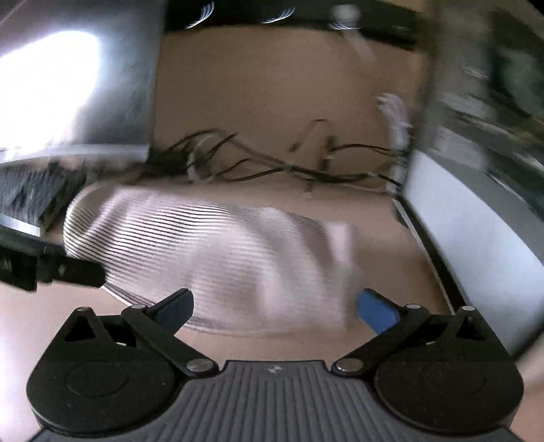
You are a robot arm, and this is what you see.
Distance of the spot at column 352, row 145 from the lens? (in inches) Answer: Estimated at 16.4 in.
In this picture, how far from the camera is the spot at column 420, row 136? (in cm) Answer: I'd estimate 33.5 cm.
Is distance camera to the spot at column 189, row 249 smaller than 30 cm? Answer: Yes.
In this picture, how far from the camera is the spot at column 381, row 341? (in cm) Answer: 6.5 cm, roughly.
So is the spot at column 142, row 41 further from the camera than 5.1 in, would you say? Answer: Yes.
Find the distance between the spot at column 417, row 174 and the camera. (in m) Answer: 0.350 m from the camera.
